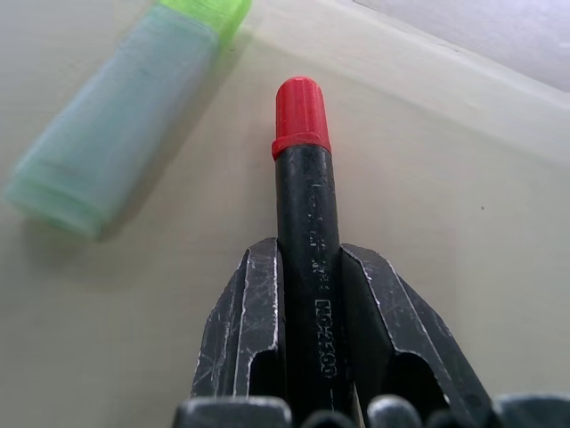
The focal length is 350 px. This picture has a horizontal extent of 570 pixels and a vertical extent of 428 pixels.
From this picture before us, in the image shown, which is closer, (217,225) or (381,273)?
(381,273)

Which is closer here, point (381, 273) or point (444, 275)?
point (381, 273)

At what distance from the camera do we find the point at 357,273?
7.7 centimetres

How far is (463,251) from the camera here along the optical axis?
119 mm

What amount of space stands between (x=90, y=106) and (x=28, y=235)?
0.04 meters

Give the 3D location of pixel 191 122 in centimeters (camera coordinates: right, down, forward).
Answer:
(-3.0, -3.1, 11.8)

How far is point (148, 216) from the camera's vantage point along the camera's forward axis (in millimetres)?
101

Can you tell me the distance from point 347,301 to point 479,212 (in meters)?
0.08

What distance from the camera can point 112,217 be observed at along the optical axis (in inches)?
3.82

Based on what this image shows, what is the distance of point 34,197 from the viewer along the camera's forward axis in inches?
3.36

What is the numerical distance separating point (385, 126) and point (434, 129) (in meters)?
0.02

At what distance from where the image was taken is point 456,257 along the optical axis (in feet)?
0.39

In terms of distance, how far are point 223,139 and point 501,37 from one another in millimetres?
167

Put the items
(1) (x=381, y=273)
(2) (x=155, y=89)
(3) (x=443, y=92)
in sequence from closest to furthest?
(1) (x=381, y=273)
(2) (x=155, y=89)
(3) (x=443, y=92)

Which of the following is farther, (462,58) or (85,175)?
(462,58)

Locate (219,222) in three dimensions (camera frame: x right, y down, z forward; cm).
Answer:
(-1.8, 0.3, 10.5)

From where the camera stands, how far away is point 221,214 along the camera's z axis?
10.6cm

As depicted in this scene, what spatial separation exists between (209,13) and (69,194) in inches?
3.06

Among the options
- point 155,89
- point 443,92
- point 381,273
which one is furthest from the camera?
point 443,92

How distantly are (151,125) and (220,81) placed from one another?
0.04 metres

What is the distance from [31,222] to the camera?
0.09 meters

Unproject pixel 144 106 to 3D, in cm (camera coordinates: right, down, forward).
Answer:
(-3.9, -3.1, 10.0)

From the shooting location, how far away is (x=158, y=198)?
4.08 inches
